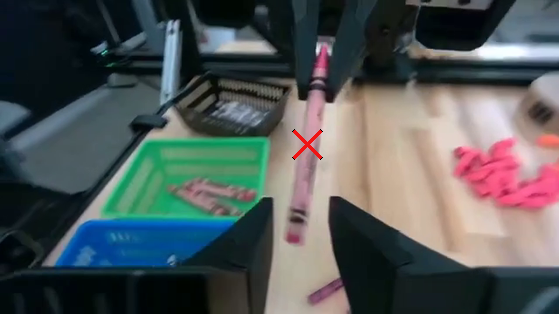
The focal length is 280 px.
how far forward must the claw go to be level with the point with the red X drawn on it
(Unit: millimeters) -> 13
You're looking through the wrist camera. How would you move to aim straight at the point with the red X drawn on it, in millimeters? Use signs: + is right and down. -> 1, -21
